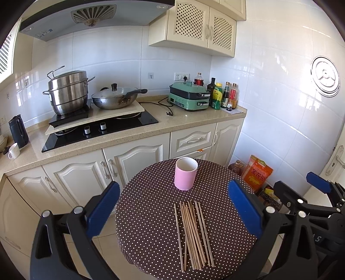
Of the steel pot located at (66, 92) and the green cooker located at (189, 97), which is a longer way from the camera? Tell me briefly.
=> My answer is the green cooker.
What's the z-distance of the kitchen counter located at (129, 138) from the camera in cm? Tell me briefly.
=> About 65.6 cm.
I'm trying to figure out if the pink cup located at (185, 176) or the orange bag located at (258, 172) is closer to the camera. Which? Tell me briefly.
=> The pink cup is closer.
